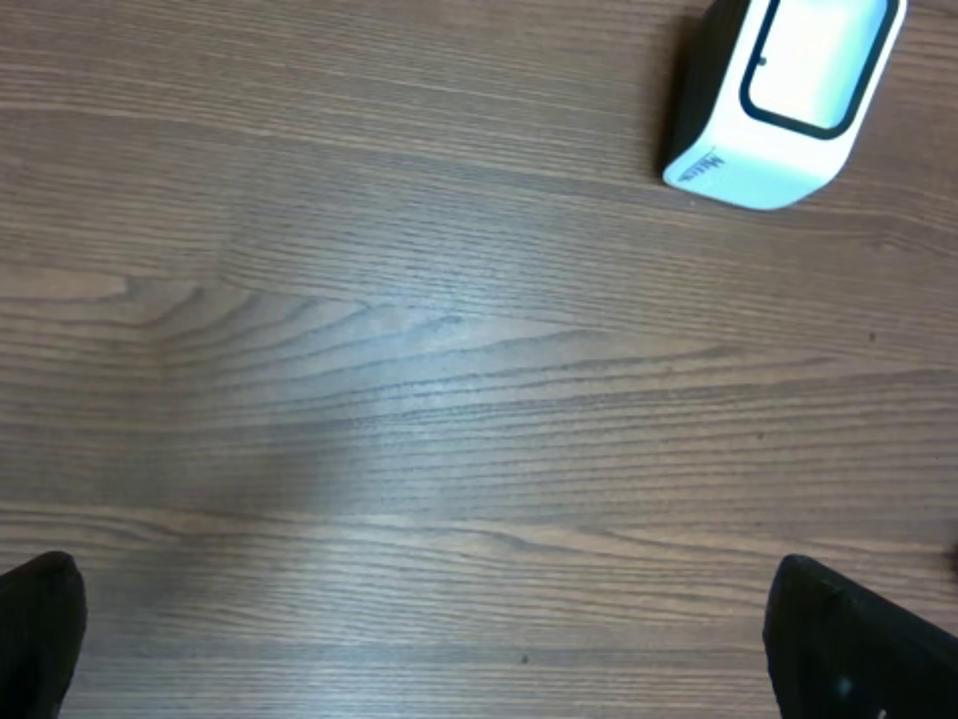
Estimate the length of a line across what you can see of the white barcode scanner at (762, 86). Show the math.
Real size ≈ 9.8 cm
Edges: (689, 66), (862, 114)
Size in the image = √((862 - 689)² + (114 - 66)²) = 180 px
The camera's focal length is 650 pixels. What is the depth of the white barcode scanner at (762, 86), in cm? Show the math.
Depth = focal length × real size / size in the image = 650 × 9.8 / 180 = 35.4 cm
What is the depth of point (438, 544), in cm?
37.6
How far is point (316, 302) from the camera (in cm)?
36.8
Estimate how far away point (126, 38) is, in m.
0.35
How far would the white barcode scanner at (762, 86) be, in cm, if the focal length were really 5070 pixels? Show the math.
Depth = focal length × real size / size in the image = 5070 × 9.8 / 180 = 276.0 cm
